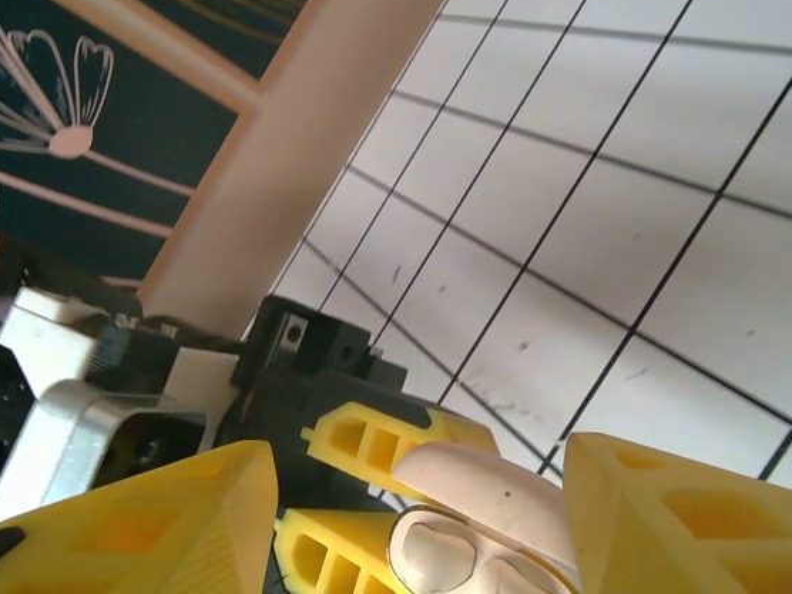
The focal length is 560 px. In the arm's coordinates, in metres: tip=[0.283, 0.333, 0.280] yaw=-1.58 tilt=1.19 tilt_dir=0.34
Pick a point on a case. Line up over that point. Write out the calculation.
Case: pixel (504, 487)
Where the gripper would land: (544, 500)
Gap right in the picture ≈ -0.008 m
Gap up in the picture ≈ 0.003 m
Picture right, in the arm's axes = (cos(yaw), sin(yaw)) = (cos(-1.58), sin(-1.58)) = (-0.009, -1.000)
Picture up, in the arm's axes = (-sin(yaw), cos(yaw)) = (1.000, -0.009)
Move = gap right * picture right + gap up * picture up = -0.008 * (-0.009, -1.000) + 0.003 * (1.000, -0.009) = (0.003, 0.008) m
New position = tip + move = (0.283, 0.333) + (0.003, 0.008) = (0.286, 0.341) m
Distance to move = sqrt(0.003^2 + 0.008^2) = 0.009 m
Lined up already (within 0.02 m)? 0.009 < 0.02, so yes
